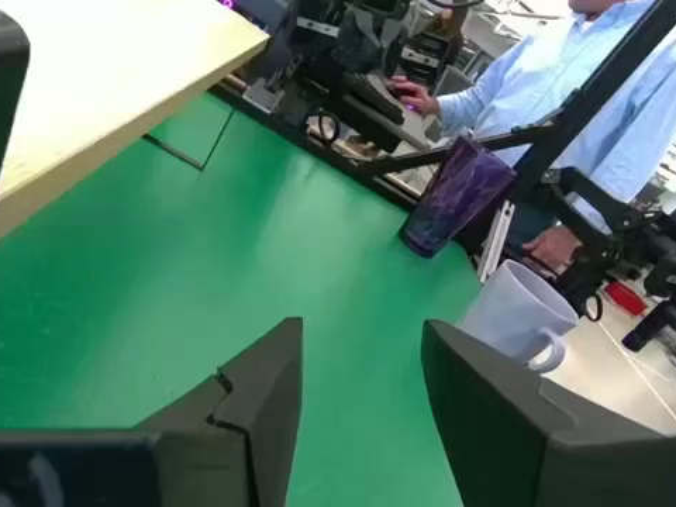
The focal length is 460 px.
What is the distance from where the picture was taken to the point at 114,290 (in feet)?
0.940

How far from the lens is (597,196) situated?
0.792 metres

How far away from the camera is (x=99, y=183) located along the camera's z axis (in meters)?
0.368

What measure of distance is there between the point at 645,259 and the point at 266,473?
33.48 inches

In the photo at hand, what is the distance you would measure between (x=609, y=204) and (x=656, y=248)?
0.101m

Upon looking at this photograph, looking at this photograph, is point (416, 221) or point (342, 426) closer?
point (342, 426)

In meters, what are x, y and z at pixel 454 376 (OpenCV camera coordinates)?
(0.022, 0.023, 0.086)

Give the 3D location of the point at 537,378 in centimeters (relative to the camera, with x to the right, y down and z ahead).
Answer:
(3.2, 2.0, 7.5)

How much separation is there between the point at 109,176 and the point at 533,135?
617mm

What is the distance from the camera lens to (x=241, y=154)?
56.9 centimetres

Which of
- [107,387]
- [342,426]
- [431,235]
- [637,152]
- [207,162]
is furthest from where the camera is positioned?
[637,152]

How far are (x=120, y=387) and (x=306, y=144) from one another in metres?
0.552

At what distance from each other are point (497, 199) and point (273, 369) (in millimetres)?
762

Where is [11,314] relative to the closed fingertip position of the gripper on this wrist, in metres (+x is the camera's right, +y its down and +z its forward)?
(-0.180, 0.012, 0.124)

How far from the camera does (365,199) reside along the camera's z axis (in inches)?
27.52

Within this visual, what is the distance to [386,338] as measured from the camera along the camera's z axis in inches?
16.79

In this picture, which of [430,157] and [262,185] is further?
[430,157]

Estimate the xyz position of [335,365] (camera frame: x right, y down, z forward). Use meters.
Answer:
(-0.002, 0.087, 0.353)

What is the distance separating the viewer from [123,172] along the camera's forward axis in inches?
15.72

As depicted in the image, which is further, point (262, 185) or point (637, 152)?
point (637, 152)

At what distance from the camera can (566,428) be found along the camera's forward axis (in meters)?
0.059

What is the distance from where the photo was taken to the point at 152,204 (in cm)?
38.3

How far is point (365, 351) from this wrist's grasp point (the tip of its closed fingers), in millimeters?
287

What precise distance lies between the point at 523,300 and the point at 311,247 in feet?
0.711

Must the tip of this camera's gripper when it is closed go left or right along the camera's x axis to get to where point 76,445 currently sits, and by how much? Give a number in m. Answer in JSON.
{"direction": "left", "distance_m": 0.027}

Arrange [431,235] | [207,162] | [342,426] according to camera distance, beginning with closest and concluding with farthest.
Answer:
1. [342,426]
2. [207,162]
3. [431,235]

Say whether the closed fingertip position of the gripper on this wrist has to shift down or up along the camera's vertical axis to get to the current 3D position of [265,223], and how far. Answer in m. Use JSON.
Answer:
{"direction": "up", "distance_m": 0.051}
